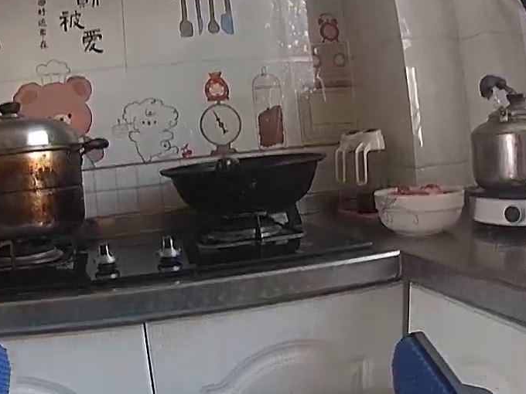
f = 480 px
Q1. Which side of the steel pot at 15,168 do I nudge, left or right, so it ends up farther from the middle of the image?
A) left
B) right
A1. B

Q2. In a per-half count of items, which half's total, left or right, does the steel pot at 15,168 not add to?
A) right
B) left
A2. A

